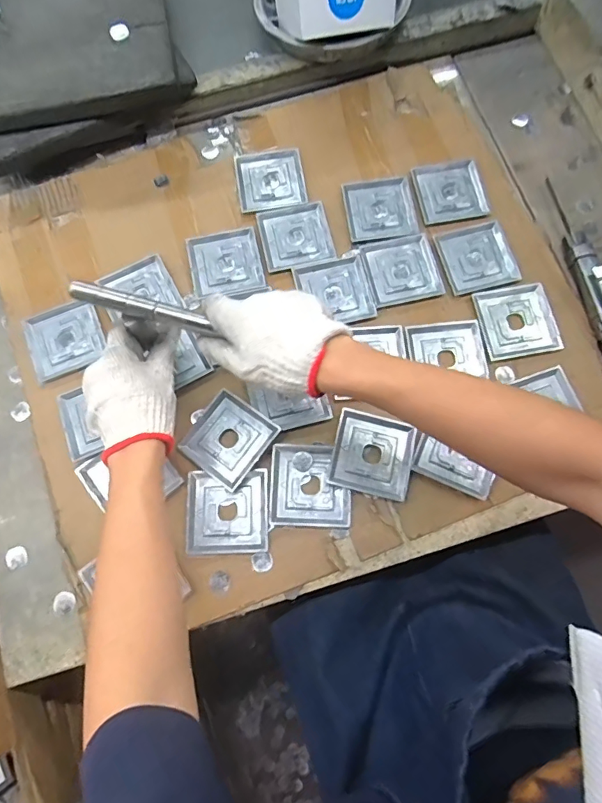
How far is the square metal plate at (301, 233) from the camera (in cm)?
62.9
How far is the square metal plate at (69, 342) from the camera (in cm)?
59.7
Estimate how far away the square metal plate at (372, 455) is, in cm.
54.4
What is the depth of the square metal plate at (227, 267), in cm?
61.8
